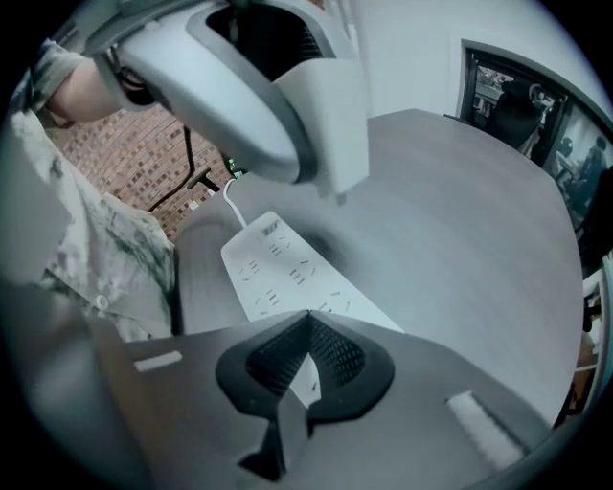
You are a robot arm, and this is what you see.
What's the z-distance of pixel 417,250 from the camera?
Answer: Around 12.8 cm.
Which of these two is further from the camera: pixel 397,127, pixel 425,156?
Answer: Pixel 397,127.
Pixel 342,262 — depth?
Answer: Around 14.0 cm.
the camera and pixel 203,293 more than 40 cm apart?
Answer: No.
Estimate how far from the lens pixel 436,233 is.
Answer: Around 13.2 cm.
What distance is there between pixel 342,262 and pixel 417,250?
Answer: Around 7.9 cm.
